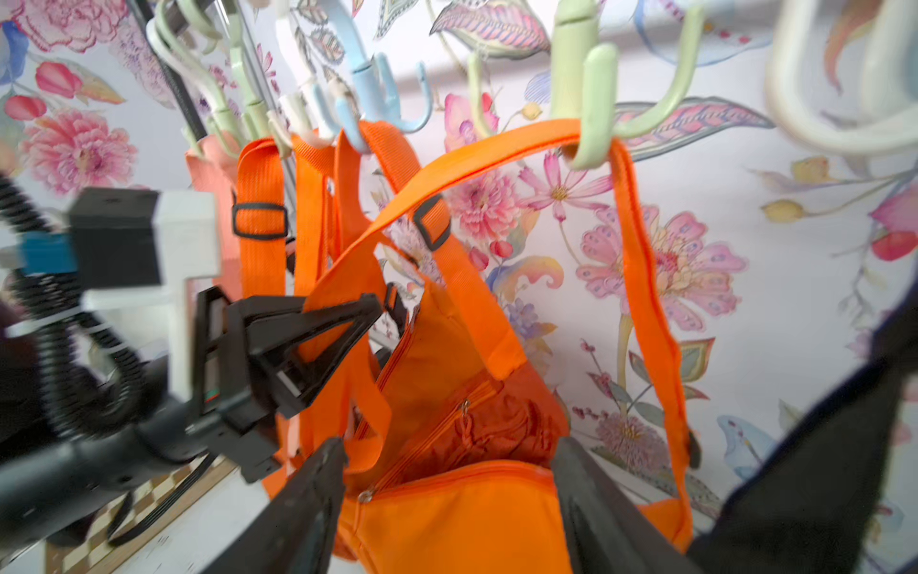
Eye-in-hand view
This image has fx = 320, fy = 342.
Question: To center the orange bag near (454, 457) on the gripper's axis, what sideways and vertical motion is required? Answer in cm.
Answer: right: 0.5 cm, down: 26.0 cm

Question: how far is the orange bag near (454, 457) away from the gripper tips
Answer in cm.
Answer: around 32.0 cm

